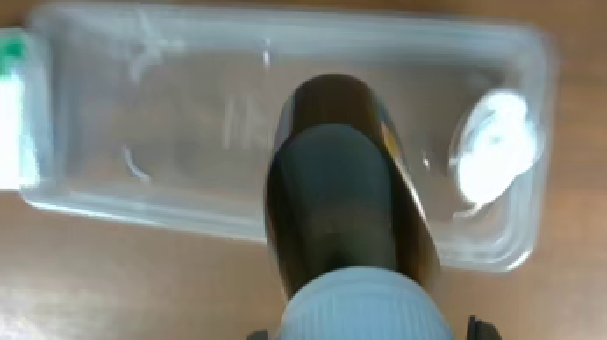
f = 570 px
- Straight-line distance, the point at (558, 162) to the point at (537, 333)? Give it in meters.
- 0.121 m.
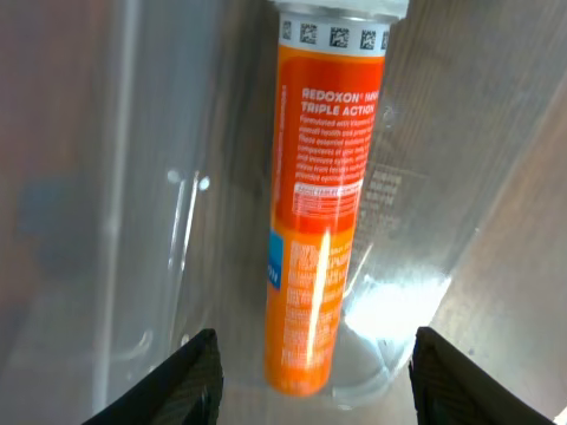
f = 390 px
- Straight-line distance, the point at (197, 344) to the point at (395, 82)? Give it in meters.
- 0.097 m.
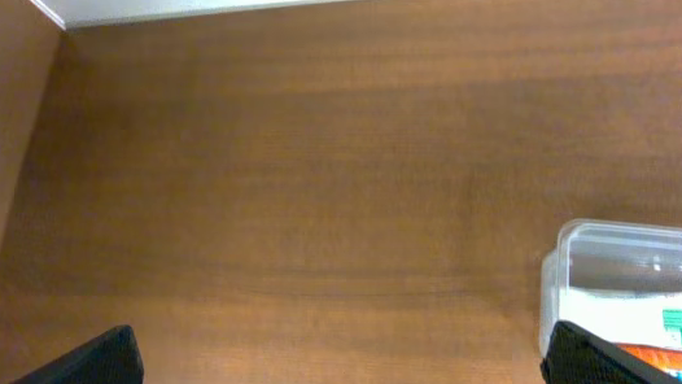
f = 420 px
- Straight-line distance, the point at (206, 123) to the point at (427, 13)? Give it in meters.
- 0.332 m.
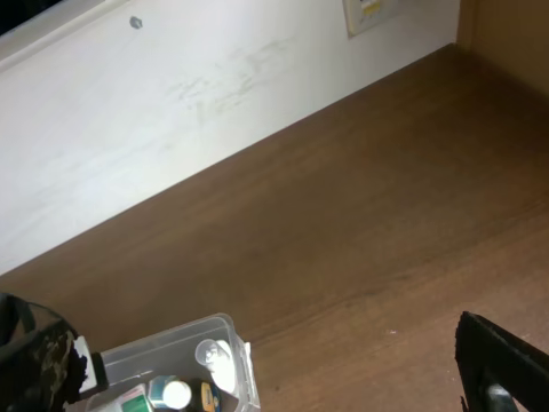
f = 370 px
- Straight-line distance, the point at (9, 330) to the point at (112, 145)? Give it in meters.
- 0.406 m.
